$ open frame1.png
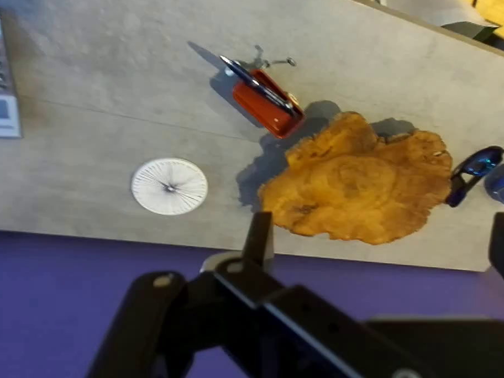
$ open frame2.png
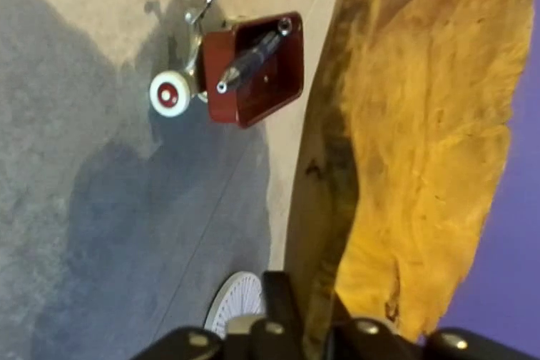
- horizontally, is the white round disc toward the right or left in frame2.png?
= left
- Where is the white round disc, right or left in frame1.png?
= left
